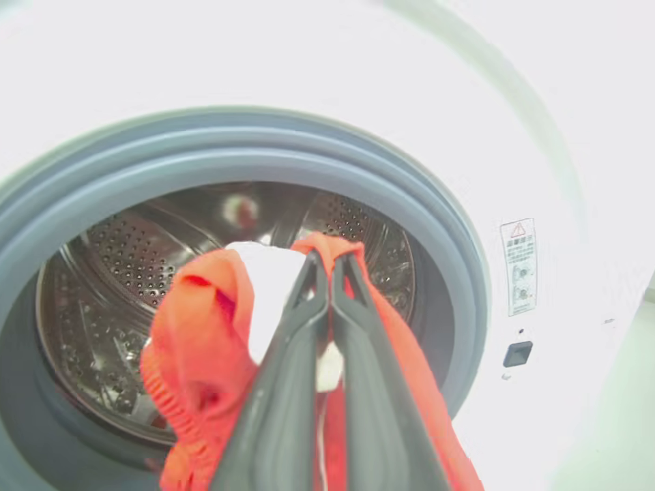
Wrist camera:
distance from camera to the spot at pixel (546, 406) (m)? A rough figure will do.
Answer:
Its depth is about 0.29 m.
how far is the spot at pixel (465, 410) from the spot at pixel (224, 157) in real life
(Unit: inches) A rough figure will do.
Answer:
~11 in
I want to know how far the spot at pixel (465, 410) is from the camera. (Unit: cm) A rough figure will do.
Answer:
Roughly 29 cm from the viewpoint.
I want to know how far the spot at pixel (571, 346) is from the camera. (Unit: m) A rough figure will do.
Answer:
Looks like 0.26 m.
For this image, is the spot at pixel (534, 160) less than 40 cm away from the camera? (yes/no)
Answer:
yes
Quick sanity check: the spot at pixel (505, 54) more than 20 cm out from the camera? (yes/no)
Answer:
no
